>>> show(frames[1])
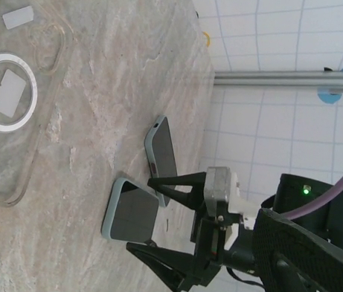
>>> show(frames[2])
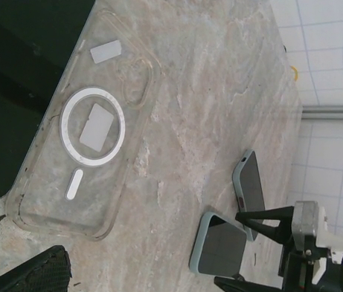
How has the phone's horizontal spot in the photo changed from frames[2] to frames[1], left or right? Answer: Left.
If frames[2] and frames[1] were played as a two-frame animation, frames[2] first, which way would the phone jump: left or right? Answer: Left.
